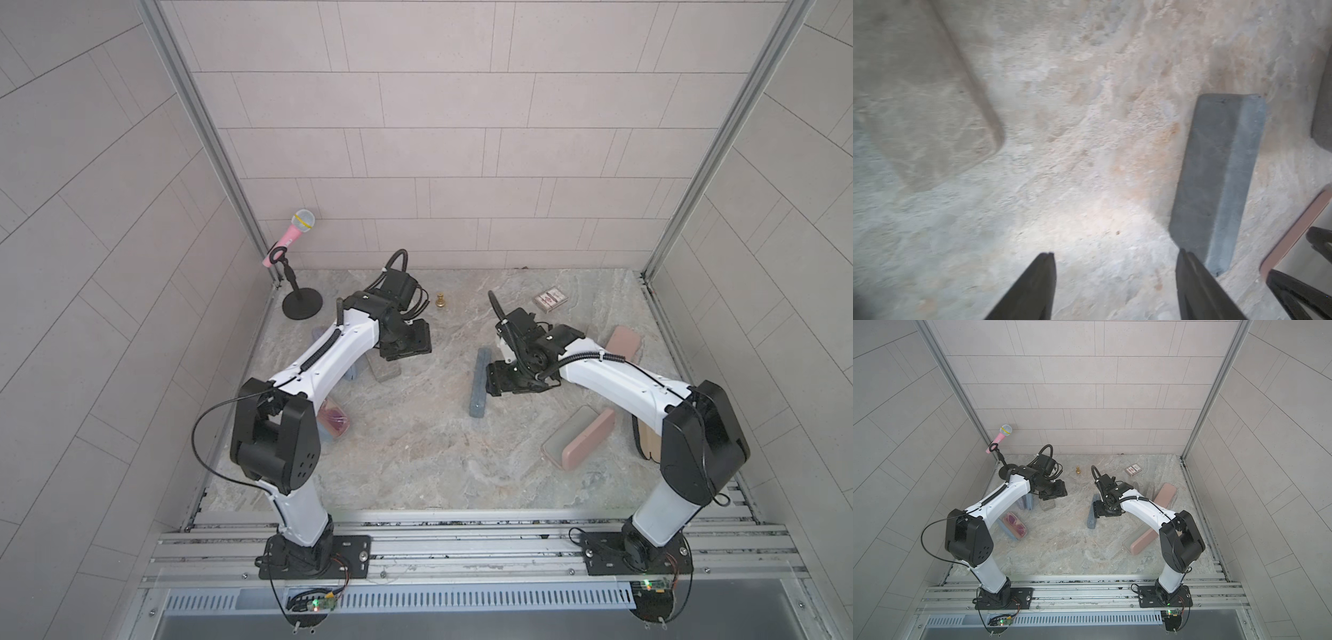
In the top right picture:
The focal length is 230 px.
what in-plane offset gets the end effector aligned with the pale stone-coloured case at (895, 46) in the wrist cam view
A. 0.140 m to the left, then 0.064 m up
B. 0.140 m to the left, then 0.064 m down
C. 0.140 m to the right, then 0.064 m down
D. 0.140 m to the right, then 0.064 m up
A
How deep is the pale stone-coloured case at (895, 46) relative to the fingertips, in the gripper's pointing direction?
A. 0.189 m
B. 0.088 m
B
